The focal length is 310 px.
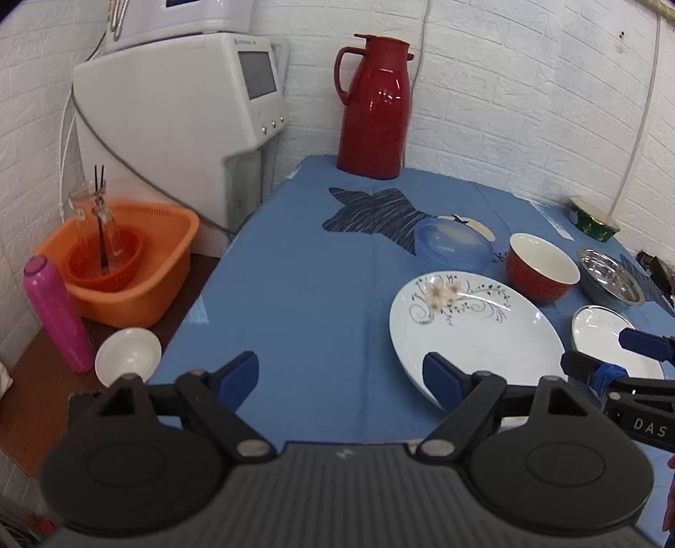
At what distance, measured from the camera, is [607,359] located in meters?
0.272

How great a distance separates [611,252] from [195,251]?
3.133ft

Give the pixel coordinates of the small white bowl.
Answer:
(128, 356)

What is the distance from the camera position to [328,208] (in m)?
0.467

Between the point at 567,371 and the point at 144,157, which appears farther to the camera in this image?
the point at 144,157

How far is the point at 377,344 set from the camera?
0.273 metres

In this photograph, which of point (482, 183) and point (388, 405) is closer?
point (388, 405)

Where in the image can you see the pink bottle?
(57, 314)

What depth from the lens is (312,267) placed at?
347 millimetres

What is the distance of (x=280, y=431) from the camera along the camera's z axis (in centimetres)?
19.7

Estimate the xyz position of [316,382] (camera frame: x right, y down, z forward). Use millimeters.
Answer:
(-25, 79, 234)

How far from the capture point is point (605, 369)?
0.437 ft

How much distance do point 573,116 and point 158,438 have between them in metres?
0.900

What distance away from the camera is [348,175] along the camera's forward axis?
60.0cm

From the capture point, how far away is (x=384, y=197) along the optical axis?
1.754ft

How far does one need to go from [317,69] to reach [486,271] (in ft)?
1.806

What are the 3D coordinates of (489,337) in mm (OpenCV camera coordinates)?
(141, 57, 289)

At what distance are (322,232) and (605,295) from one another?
1.353 feet

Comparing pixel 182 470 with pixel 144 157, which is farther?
pixel 144 157
